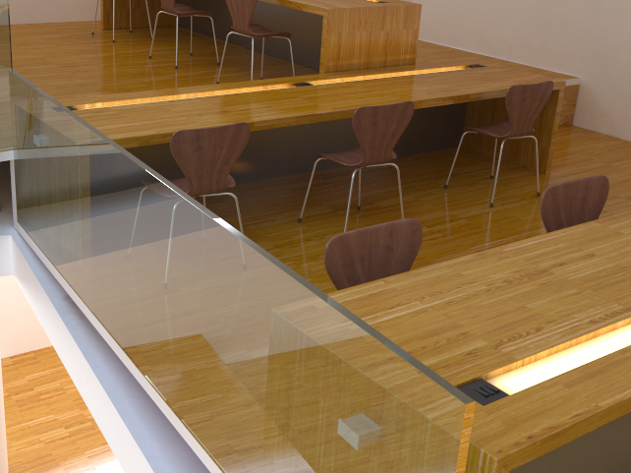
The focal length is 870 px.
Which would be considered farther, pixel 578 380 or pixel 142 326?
pixel 142 326

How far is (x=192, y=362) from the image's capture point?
269 centimetres

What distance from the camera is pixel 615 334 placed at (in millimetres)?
2352

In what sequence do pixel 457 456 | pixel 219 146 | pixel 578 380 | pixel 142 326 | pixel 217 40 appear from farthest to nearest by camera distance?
1. pixel 217 40
2. pixel 219 146
3. pixel 142 326
4. pixel 578 380
5. pixel 457 456

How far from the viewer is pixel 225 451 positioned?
2578mm

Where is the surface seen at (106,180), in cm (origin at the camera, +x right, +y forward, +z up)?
(-75, 310, 20)

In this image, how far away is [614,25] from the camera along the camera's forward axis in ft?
21.3

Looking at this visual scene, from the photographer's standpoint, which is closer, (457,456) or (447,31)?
(457,456)

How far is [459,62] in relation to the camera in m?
5.83

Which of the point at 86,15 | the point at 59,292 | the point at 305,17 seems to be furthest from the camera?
the point at 86,15

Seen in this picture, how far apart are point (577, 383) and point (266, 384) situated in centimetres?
77

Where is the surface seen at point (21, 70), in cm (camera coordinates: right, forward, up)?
(-202, 586, 114)

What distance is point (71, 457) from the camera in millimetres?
7284

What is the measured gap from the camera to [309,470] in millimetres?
2169

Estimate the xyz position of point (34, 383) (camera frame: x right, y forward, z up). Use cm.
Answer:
(-270, 829, -141)

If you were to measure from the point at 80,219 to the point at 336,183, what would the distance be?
6.85ft

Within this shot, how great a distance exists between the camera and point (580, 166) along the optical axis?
19.3 feet

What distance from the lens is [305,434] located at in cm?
216

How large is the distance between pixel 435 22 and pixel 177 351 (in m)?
5.80

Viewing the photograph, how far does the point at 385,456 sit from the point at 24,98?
2.71m

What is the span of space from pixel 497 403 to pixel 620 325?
2.02 feet

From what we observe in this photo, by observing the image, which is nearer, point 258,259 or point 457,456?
point 457,456

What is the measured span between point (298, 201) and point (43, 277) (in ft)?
4.97
